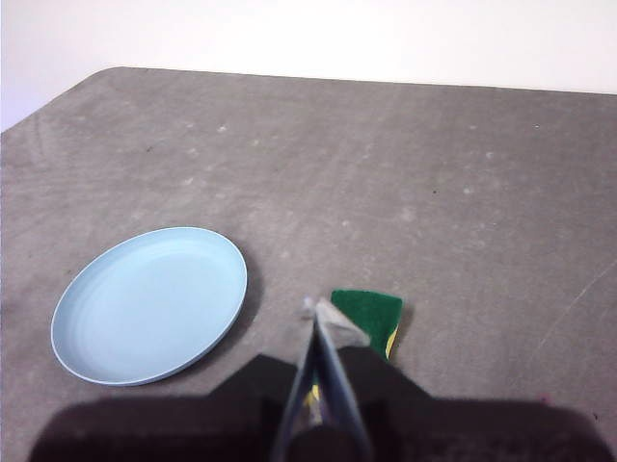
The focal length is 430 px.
<question>Pixel (233, 69) and pixel (437, 91): which one is nearer to the camera?</question>
<answer>pixel (437, 91)</answer>
<question>Measure pixel (593, 259) to pixel (233, 18), straight line. I need it in centimeters. Say it as you would aloud.</question>
<answer>seventy-one centimetres</answer>
<question>pixel (222, 221) vs pixel (331, 23), which is further away</question>
<answer>pixel (331, 23)</answer>
<question>Give the depth of pixel (58, 166) relative to the camera. I need it in centimeters. Say it as you would aloud.</question>
<answer>seventy-one centimetres</answer>
<question>Depth estimate for pixel (593, 259), please. I need it in centimeters. Say it as you would aloud.</question>
<answer>forty-four centimetres</answer>
<question>What's the depth to pixel (233, 18)? I need it in centimeters. Say it as you would aloud.</question>
<answer>eighty-two centimetres</answer>
